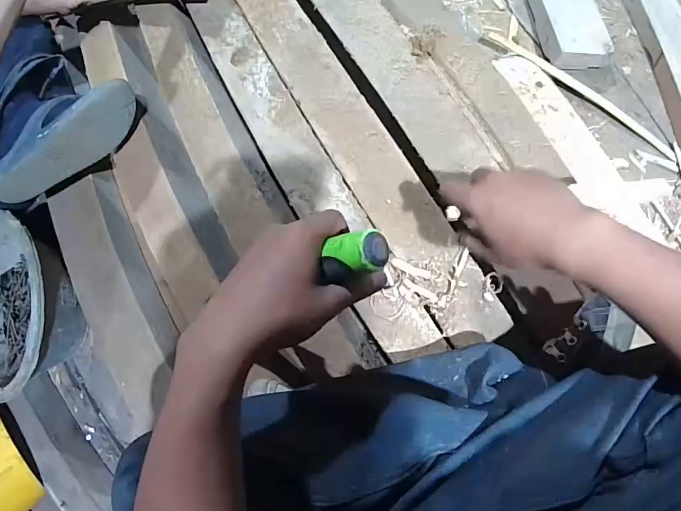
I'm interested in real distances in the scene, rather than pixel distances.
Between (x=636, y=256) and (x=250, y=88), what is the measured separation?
501mm

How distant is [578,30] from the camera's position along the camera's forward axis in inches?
21.48

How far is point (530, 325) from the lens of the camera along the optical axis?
477 millimetres

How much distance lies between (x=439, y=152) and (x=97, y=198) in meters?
0.519

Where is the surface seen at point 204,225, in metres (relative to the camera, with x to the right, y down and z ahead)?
(-0.207, -0.047, 0.638)

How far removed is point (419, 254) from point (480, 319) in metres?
0.106

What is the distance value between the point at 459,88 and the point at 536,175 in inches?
9.26

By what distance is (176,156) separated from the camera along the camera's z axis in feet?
2.053

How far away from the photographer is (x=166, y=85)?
580 millimetres

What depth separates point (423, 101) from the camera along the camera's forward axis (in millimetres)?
515

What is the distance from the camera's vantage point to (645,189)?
570 mm

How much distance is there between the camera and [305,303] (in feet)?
0.931

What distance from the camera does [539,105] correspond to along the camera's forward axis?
22.89 inches

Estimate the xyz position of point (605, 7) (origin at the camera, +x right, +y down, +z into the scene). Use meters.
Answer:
(0.445, -0.477, 0.601)

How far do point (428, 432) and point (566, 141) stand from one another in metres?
0.468

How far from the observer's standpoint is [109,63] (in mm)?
603

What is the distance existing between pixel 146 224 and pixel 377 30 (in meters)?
0.399

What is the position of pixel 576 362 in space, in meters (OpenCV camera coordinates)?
(0.240, 0.109, 0.394)
